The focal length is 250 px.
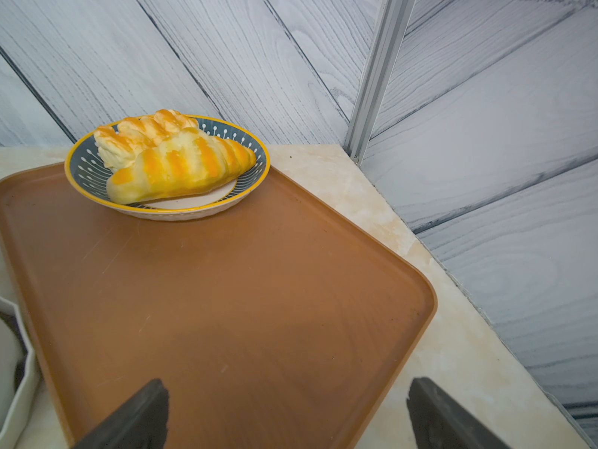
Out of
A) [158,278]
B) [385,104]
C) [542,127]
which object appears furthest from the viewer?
[385,104]

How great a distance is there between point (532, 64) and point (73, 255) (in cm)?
45.7

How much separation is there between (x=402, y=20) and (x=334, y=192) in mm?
240

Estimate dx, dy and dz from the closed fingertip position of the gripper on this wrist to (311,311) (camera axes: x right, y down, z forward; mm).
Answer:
(12, 12, 113)

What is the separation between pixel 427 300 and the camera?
23.3 cm

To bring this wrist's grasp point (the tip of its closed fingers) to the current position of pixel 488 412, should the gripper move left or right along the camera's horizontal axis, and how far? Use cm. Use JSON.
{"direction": "right", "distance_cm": 13.8}

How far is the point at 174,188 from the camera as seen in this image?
235mm

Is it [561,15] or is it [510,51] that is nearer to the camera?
[561,15]

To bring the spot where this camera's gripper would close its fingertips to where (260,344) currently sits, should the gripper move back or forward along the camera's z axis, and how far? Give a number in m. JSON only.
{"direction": "forward", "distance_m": 0.087}

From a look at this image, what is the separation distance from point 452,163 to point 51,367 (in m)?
0.429

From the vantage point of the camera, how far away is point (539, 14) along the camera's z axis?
0.260m

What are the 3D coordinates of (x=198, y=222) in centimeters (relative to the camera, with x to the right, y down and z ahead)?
(-10.4, -0.1, 25.7)

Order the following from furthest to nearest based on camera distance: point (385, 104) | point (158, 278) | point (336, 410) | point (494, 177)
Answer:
point (385, 104) > point (494, 177) > point (158, 278) > point (336, 410)

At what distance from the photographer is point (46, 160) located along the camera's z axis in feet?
0.987

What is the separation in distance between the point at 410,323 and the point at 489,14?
329mm

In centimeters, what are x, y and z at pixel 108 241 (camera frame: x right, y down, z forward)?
(-17.3, 1.5, 22.2)

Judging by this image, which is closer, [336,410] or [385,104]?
[336,410]

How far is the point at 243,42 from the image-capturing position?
33.7 centimetres

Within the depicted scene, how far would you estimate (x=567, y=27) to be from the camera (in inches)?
9.55

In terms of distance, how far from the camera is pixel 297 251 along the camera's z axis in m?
0.251

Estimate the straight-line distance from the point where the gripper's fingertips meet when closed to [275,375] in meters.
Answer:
0.086

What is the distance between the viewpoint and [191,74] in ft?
1.108

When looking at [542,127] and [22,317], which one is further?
[542,127]

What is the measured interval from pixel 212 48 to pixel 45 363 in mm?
345

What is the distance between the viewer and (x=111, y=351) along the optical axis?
0.522ft

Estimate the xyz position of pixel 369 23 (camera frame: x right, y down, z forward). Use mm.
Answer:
(95, -256, 364)

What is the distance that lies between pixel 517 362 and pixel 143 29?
0.492m
